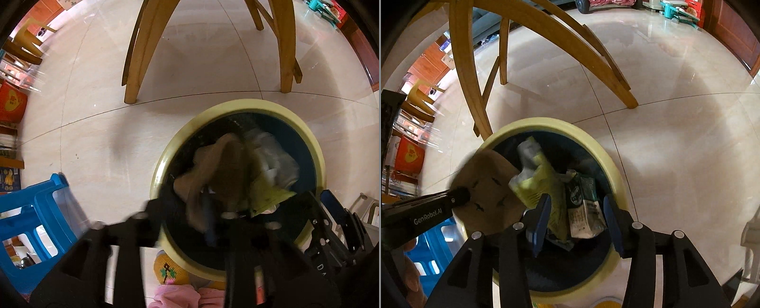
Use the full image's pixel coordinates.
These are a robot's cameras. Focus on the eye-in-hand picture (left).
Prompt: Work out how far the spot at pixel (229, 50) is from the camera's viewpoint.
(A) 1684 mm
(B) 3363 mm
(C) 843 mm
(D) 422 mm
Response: (D) 422 mm

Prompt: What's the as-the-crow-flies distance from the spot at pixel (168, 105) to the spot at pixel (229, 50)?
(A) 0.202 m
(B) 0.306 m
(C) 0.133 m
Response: (B) 0.306 m

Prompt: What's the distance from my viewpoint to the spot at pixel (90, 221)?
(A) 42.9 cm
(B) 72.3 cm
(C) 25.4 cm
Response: (A) 42.9 cm

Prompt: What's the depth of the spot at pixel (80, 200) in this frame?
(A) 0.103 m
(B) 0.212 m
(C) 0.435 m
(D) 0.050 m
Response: (C) 0.435 m

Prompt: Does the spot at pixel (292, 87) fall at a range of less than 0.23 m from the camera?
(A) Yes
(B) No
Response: (B) No

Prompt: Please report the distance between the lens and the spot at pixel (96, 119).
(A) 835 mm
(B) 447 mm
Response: (B) 447 mm

